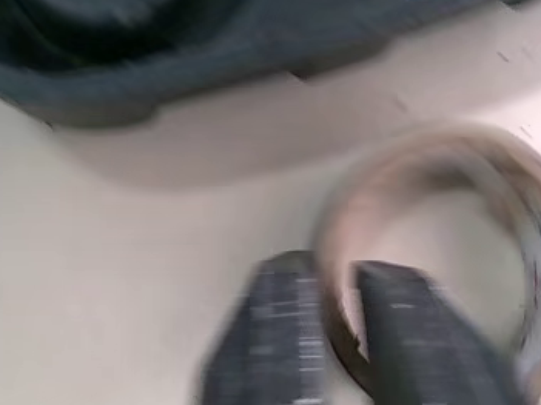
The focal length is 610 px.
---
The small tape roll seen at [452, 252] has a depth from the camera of 117 mm.
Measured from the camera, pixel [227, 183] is 120 mm away.
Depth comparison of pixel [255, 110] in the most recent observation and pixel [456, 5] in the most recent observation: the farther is pixel [255, 110] in the most recent observation.
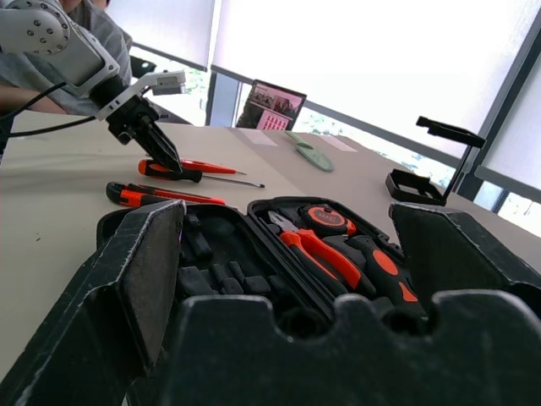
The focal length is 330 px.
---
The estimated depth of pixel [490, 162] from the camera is 820 mm.
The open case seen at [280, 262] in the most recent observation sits 292 mm from the camera.
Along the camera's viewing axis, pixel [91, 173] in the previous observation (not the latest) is 120 mm out.
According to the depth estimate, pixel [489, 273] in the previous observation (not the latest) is 117 mm from the camera.
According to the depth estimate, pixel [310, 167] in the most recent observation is 670 mm from the camera.
